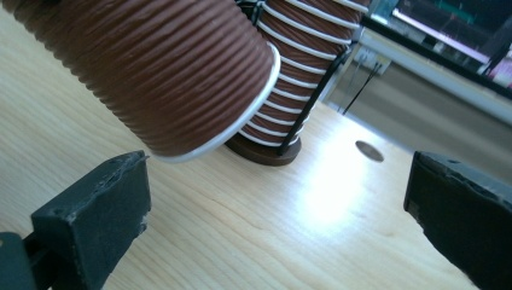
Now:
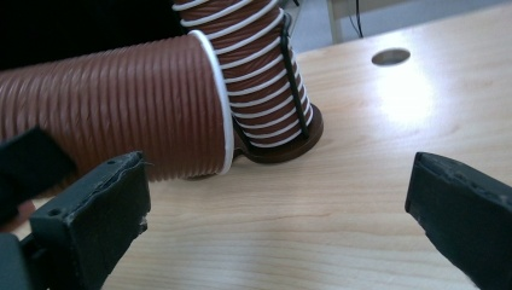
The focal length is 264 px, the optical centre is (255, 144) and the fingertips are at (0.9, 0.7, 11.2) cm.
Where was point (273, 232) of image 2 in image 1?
[199, 208]
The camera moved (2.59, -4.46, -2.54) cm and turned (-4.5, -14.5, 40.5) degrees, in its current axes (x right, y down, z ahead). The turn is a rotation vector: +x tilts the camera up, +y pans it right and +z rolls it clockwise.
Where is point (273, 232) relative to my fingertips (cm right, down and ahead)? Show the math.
Same point in image 1: (199, 208)
Lens distortion: small
Without the rotation = (199, 208) rotated by (4.5, 14.5, -40.5) degrees = (308, 186)
Parallax in y = 186 - 232 = -46 px
Pixels from centre = 186 - 144 = 42 px
Depth = (focal length * move down - pixels from centre * move ahead) / parallax = (264 * (-4.46) - 42 * (-2.54)) / (-46) = (-1177.44 - (-106.68)) / (-46) = -1070.76 / (-46) = 23.3 cm
Right of the camera = (x - centre x) * depth / focal length = (273 - 255) * 23.3 / 264 = 1.6 cm
Down from the camera = (y - centre y) * depth / focal length = (232 - 144) * 23.3 / 264 = 7.8 cm
Offset = (right, down, depth) - fingertips = (1.6, 7.8, 23.3) - (0.9, 0.7, 11.2) = (0.7, 7.1, 12.1) cm
Between the fingers? no
